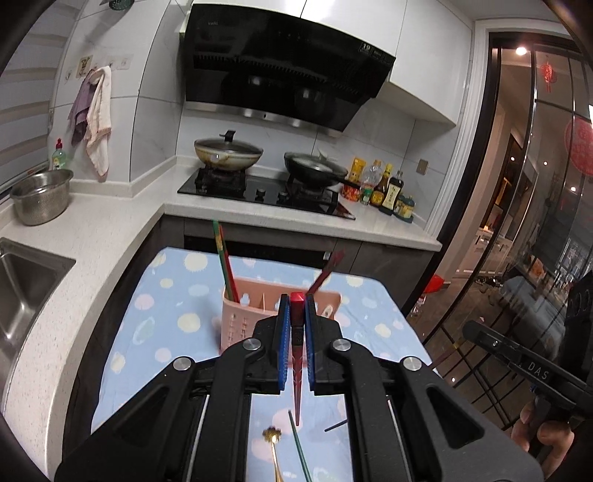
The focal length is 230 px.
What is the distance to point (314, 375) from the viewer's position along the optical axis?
68mm

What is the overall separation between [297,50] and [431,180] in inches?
39.64

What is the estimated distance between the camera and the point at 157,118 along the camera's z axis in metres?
0.702

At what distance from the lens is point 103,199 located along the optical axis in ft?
1.872

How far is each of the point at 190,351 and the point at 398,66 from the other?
4.088ft

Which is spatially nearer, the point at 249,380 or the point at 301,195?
the point at 249,380

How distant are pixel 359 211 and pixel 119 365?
113.4 centimetres

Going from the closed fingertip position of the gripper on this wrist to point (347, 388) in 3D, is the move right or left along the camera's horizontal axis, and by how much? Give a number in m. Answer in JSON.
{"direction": "right", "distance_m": 0.017}

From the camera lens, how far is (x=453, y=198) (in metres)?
1.005

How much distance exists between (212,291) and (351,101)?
1072 millimetres

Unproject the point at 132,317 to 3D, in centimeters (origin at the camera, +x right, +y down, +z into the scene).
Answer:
(-31.9, 14.8, 33.9)

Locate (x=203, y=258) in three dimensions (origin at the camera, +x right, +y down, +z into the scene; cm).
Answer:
(-24.0, 4.5, 55.0)

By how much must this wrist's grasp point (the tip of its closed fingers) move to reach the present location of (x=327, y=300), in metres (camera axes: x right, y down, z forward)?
(0.052, 0.067, 0.245)

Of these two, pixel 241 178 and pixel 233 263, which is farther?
pixel 241 178

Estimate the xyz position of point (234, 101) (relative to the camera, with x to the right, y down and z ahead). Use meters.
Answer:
(-0.320, -0.707, 0.970)

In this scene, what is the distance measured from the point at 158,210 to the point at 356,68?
3.125 ft

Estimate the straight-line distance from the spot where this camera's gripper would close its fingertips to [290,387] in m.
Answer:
0.291

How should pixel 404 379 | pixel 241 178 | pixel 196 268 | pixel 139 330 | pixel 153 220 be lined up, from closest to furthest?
pixel 404 379, pixel 139 330, pixel 196 268, pixel 153 220, pixel 241 178

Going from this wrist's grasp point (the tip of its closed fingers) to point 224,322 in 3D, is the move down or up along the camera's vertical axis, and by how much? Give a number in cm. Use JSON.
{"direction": "down", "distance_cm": 8.5}

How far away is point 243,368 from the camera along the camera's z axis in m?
0.066

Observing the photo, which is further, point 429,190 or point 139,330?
point 429,190

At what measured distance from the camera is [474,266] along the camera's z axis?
2.679 m

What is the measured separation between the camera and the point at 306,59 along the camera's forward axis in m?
0.721

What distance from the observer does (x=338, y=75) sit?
2.568 ft

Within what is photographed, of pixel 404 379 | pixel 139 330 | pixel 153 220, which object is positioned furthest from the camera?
pixel 153 220

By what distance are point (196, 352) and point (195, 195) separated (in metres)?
0.617

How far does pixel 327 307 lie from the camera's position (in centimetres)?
38.2
